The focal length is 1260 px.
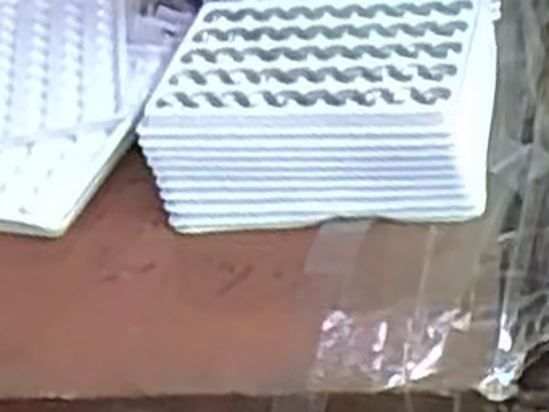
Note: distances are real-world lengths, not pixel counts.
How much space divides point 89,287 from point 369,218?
111 mm

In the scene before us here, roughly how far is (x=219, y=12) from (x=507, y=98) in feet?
0.429

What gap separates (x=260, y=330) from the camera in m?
0.462

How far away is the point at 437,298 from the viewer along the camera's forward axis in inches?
17.80

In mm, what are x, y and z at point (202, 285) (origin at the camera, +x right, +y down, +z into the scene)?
(-27, 31, 489)

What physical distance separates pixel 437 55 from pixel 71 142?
0.171 metres

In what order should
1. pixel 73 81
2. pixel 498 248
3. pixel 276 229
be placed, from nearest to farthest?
1. pixel 498 248
2. pixel 276 229
3. pixel 73 81

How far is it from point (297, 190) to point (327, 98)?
0.039 m

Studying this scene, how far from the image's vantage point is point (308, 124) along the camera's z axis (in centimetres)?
47.2

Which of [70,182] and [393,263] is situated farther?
[70,182]

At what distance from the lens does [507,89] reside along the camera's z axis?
55.5 centimetres

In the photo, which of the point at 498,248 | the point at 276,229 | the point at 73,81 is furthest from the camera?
the point at 73,81

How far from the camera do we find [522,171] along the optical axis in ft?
1.591

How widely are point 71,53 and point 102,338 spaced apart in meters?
0.187

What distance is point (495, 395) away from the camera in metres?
0.421

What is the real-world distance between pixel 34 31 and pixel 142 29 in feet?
0.169

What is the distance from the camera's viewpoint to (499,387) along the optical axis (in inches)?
16.50

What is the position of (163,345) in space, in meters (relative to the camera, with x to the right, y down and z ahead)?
(-0.039, 0.050, 0.461)

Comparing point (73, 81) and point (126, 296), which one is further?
point (73, 81)

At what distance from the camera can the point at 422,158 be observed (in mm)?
464

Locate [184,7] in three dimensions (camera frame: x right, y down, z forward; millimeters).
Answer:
(-45, -101, 652)

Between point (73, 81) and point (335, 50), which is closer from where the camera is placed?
point (335, 50)

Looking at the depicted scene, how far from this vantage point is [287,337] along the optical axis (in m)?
0.456
